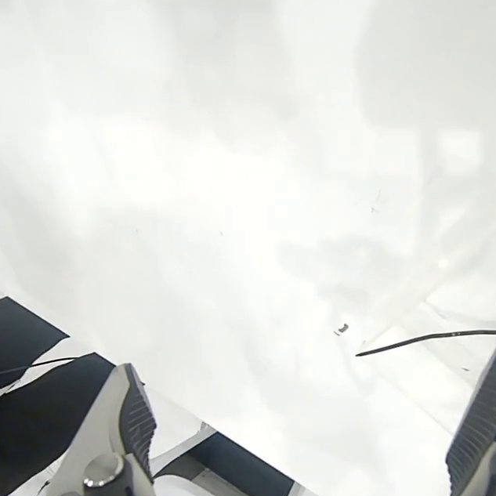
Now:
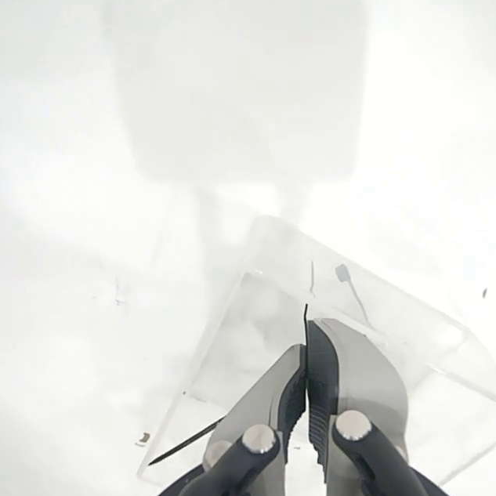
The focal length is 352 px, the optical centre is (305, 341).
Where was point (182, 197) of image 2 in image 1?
[462, 126]
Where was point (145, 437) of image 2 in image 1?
[344, 328]
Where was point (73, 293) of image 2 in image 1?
[341, 199]
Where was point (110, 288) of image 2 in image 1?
[370, 199]
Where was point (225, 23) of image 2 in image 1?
out of view
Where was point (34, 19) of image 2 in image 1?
out of view
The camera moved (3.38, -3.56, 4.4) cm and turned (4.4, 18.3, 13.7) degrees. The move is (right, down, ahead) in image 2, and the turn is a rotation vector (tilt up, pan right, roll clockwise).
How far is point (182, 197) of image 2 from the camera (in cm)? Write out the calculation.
Same point in image 1: (462, 126)
Lens distortion: small
With the camera's turn undone = (462, 126) rotated by (-4.4, -18.3, -13.7) degrees = (292, 158)
Shift in x = 292 - 182 = 110 px
Pixels from centre = 292 - 305 = -13 px
Depth = (focal length × move right - pixels from centre × move ahead) / shift = (352 × 3.38 - (-13) × 4.4) / 110 = (1189.76 - (-57.2)) / 110 = 1246.96 / 110 = 11.3 cm
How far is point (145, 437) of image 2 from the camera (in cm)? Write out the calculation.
Same point in image 1: (344, 328)
Lens distortion: small
With the camera's turn undone = (344, 328) rotated by (-4.4, -18.3, -13.7) degrees = (230, 360)
Shift in x = 230 - 145 = 85 px
Pixels from centre = 230 - 305 = -75 px
Depth = (focal length × move right - pixels from centre × move ahead) / shift = (352 × 3.38 - (-75) × 4.4) / 85 = (1189.76 - (-330)) / 85 = 1519.76 / 85 = 17.9 cm
